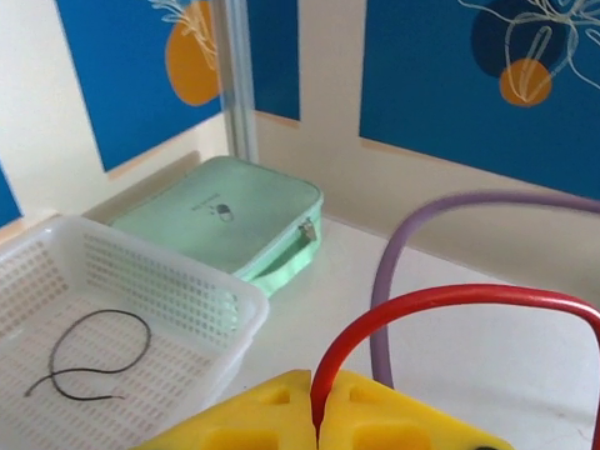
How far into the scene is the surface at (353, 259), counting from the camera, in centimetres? 73.3 cm
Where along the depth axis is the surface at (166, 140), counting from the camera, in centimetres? 78.4 cm
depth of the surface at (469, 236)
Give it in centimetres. 75.8 cm
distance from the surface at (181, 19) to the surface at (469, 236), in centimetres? 54.6 cm
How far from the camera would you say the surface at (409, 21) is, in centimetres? 64.4 cm
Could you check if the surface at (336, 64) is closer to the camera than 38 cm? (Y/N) N
